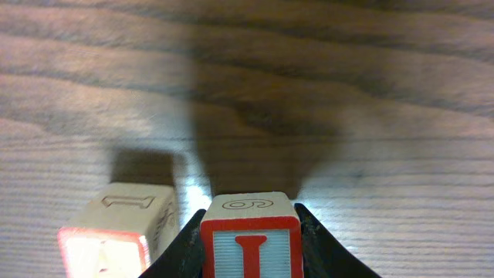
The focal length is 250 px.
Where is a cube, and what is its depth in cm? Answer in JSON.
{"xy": [251, 235], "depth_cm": 7.4}
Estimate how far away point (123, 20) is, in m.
0.086
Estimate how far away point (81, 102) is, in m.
0.096
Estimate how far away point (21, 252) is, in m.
0.122
